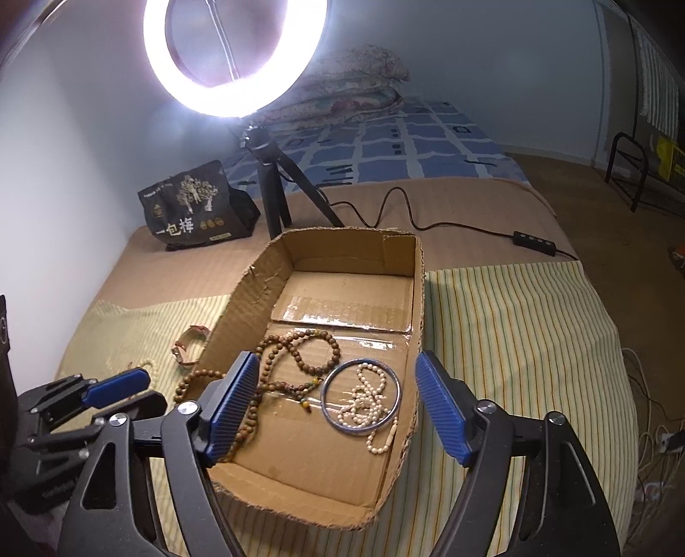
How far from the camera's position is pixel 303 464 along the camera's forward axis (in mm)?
175

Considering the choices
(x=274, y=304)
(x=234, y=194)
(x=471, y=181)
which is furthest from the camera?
(x=471, y=181)

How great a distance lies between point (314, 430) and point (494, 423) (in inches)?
6.65

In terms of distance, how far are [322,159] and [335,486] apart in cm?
69.7

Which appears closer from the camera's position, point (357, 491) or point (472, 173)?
point (357, 491)

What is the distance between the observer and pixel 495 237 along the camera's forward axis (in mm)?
312

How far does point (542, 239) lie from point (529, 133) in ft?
4.67

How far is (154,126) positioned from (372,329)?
2.882 ft

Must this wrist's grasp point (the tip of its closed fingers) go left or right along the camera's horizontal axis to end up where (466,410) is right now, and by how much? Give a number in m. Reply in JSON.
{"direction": "right", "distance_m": 0.040}

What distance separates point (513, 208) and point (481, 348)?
274 millimetres

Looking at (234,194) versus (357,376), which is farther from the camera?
(234,194)

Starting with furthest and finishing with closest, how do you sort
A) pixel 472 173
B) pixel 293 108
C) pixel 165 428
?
pixel 293 108 → pixel 472 173 → pixel 165 428

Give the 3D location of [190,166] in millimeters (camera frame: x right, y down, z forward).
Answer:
(-523, -420, 769)

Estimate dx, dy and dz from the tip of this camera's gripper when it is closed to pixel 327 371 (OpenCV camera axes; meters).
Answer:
(-0.010, 0.043, 0.103)

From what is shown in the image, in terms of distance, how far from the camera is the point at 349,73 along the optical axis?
708mm

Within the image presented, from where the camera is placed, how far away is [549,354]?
0.609 feet

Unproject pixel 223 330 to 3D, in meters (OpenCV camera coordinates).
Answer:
(-0.106, 0.043, 0.227)

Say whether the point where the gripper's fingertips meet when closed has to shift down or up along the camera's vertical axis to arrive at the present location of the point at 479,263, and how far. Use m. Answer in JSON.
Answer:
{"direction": "up", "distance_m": 0.062}

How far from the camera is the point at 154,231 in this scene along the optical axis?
0.43 meters

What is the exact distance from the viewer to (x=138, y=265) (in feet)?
1.56

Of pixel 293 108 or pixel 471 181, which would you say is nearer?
pixel 471 181

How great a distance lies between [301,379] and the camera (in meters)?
0.23

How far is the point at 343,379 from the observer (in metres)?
0.22

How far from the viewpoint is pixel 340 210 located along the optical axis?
0.43 meters

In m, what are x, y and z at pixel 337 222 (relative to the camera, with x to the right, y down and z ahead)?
(0.001, -0.089, 0.373)

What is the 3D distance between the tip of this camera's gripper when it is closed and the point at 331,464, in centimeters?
11.3

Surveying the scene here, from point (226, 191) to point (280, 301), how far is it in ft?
0.69
